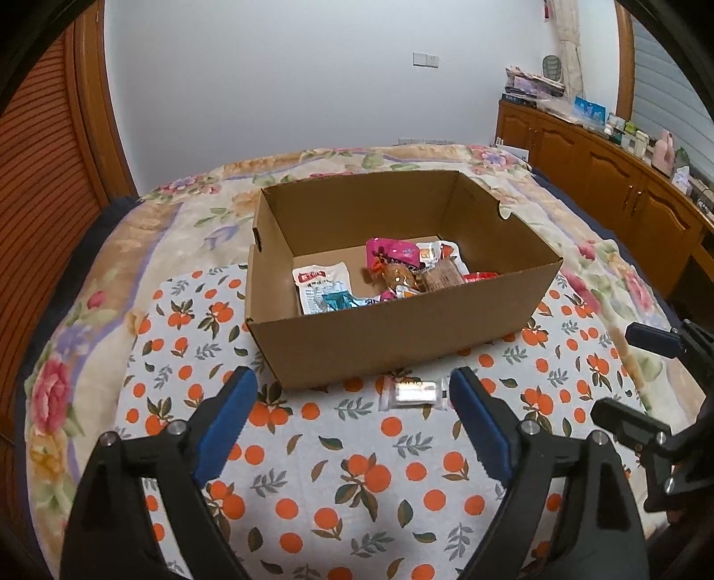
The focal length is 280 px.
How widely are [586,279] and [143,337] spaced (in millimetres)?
797

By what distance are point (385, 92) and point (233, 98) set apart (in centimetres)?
90.9

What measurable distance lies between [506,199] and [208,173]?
37.40 inches

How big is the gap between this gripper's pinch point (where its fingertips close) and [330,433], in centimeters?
15.0

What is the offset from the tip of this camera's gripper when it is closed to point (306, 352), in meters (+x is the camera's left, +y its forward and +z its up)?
(0.039, 0.089, -0.011)

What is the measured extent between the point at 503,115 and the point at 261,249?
204.9cm

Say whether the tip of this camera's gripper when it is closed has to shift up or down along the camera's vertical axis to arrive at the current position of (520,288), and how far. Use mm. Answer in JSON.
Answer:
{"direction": "up", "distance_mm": 43}

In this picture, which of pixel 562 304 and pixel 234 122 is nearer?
pixel 562 304

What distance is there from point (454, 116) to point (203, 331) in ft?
6.330

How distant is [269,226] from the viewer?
331 millimetres

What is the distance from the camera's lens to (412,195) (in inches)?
15.77

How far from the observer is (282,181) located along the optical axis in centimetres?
73.5

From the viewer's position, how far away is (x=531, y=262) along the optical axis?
10.79 inches

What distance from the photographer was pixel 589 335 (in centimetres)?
30.4

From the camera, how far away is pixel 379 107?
55.08 inches

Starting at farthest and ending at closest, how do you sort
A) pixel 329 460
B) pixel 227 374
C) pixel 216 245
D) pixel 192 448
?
pixel 216 245
pixel 227 374
pixel 329 460
pixel 192 448

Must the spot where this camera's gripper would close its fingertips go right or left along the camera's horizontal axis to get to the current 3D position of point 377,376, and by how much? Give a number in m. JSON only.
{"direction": "right", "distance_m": 0.025}

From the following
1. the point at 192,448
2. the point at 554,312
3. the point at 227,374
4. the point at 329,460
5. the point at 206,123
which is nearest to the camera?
the point at 192,448

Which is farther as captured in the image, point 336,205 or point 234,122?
point 234,122

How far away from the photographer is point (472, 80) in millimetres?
1289

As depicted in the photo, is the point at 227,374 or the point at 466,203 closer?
the point at 227,374

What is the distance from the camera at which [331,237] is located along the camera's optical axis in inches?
16.58

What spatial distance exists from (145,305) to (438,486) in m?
0.489

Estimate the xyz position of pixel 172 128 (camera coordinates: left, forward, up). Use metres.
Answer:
(1.113, 1.167, 1.028)

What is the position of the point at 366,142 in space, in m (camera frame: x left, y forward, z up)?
(-0.076, 1.561, 0.988)

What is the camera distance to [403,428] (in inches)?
9.59

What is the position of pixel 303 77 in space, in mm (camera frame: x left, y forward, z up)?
(292, 1185, 1254)
